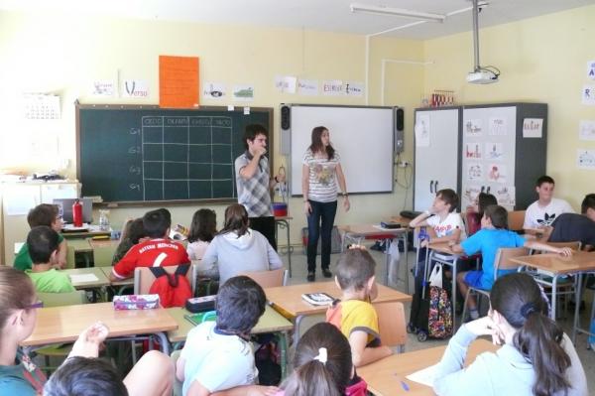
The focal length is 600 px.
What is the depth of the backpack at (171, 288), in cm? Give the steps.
Opposite edges: (182, 263), (182, 306)
True size ≈ 24.7 cm
Apparent size = 306 - 263 = 43 px
Distance from the camera = focal length × true size / apparent size = 600 × 24.7 / 43 = 344.7 cm
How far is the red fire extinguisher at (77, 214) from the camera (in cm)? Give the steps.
Opposite edges: (77, 199), (78, 227)
True size ≈ 25.6 cm
Apparent size = √((78 - 77)² + (227 - 199)²) = 28 px
Distance from the camera = focal length × true size / apparent size = 600 × 25.6 / 28 = 548.6 cm
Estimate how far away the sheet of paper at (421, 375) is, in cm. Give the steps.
Opposite edges: (406, 376), (434, 376)
True size ≈ 10.3 cm
Apparent size = 434 - 406 = 28 px
Distance from the camera = focal length × true size / apparent size = 600 × 10.3 / 28 = 220.7 cm
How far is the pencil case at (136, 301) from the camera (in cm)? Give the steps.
Opposite edges: (112, 303), (159, 301)
True size ≈ 23.1 cm
Apparent size = √((159 - 112)² + (303 - 301)²) = 47 px
Distance from the camera = focal length × true size / apparent size = 600 × 23.1 / 47 = 294.9 cm
